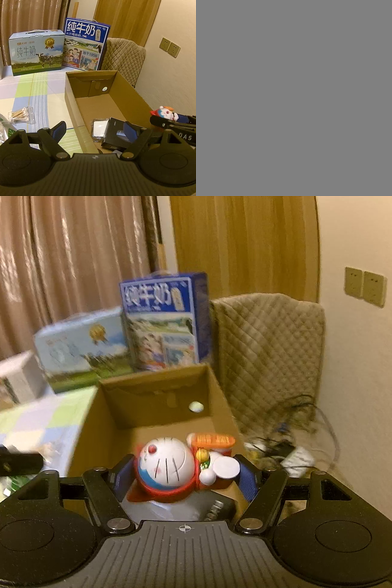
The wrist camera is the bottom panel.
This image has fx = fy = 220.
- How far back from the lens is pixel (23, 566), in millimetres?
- Its depth is about 28 mm.
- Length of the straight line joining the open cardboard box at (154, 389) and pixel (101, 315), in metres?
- About 0.302 m, straight-line.
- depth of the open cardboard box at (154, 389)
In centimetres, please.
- 41.9 cm from the camera.
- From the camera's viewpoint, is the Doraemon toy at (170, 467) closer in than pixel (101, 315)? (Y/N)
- Y.
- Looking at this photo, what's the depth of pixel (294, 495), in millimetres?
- About 82 mm.
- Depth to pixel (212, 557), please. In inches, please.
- About 1.7 in from the camera.
